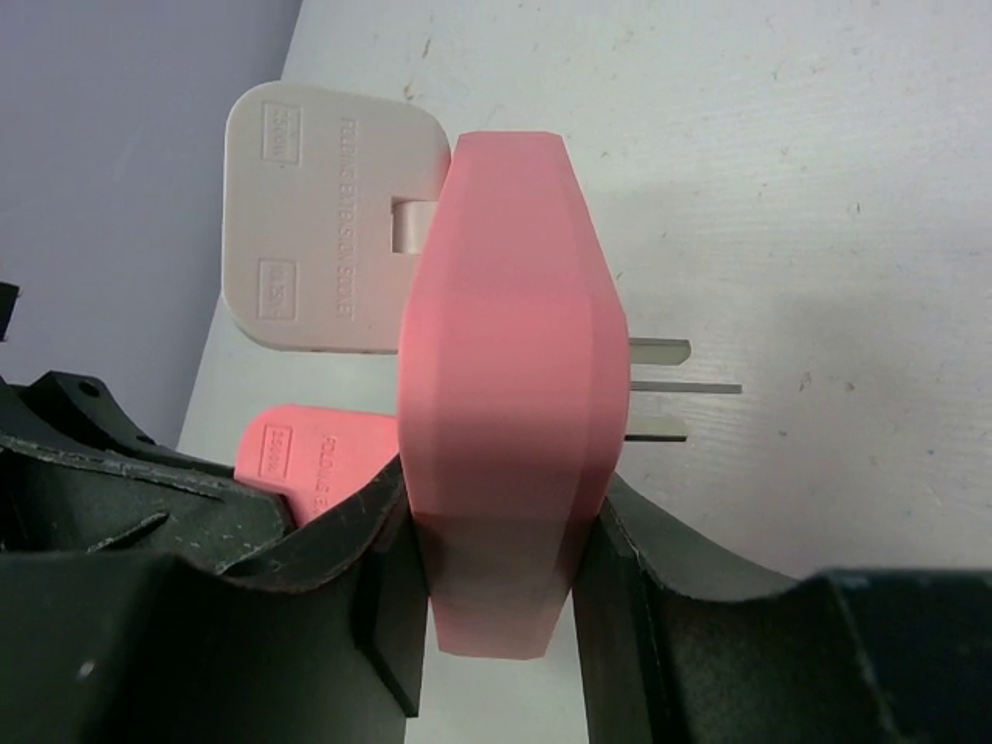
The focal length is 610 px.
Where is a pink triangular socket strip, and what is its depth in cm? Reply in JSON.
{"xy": [515, 355], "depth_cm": 8.0}
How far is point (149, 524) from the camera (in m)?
0.161
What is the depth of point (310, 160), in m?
0.145
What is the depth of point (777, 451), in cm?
21.9
